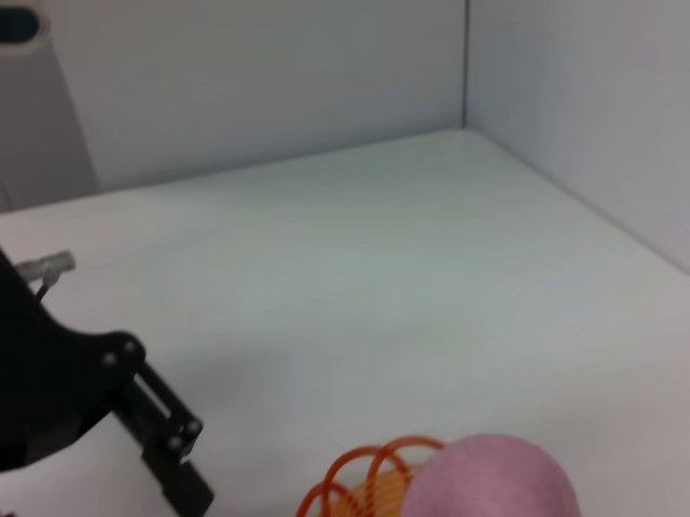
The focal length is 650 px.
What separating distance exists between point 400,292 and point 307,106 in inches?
11.36

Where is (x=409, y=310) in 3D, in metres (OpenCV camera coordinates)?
(0.041, 0.035, 0.460)

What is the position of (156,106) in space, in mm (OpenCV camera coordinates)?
(-189, -151, 639)

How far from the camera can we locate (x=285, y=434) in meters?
0.37

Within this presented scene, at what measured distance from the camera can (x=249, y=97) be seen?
2.169 ft

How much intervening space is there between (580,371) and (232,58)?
0.44m

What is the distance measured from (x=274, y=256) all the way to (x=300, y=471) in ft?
0.73

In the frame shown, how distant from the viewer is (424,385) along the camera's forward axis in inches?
15.56

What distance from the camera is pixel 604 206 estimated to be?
1.801ft

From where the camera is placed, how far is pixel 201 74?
2.087 feet

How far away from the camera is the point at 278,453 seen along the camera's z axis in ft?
1.18

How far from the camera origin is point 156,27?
0.60 m

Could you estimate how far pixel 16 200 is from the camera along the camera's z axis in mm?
711

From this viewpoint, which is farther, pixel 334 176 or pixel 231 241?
pixel 334 176

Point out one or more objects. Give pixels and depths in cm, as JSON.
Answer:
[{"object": "basket", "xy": [372, 474], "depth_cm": 30.0}]

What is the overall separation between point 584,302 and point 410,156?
0.29m

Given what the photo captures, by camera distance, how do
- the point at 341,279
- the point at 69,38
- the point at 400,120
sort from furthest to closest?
the point at 400,120
the point at 69,38
the point at 341,279

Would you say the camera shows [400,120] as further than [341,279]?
Yes
